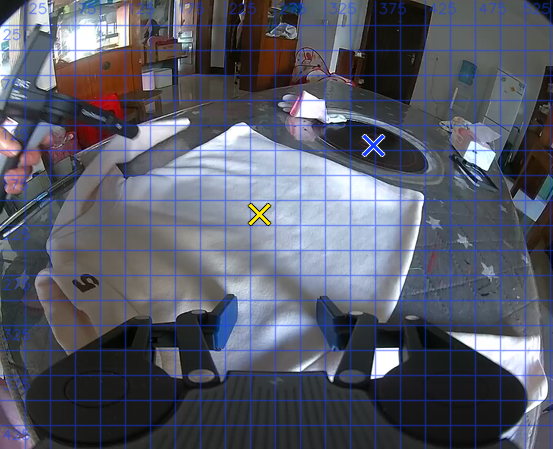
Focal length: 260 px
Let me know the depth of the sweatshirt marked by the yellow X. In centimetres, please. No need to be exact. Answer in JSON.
{"answer_cm": 24}
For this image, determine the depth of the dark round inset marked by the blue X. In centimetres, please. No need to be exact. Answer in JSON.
{"answer_cm": 42}
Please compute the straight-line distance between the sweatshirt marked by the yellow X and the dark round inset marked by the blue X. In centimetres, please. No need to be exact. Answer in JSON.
{"answer_cm": 31}
